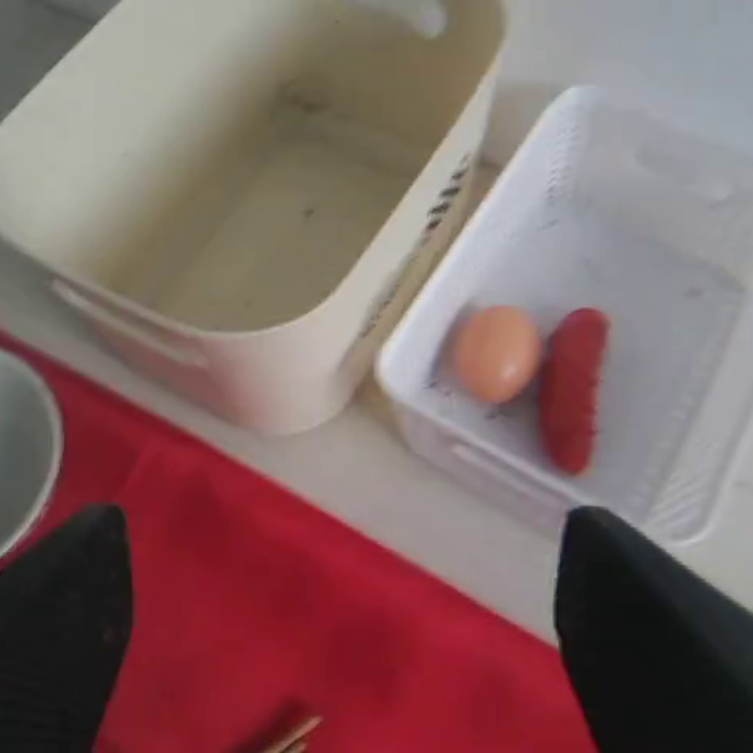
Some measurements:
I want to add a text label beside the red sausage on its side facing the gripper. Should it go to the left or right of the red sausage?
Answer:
left
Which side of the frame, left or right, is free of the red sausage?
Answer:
left
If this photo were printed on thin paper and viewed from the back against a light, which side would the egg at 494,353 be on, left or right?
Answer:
left
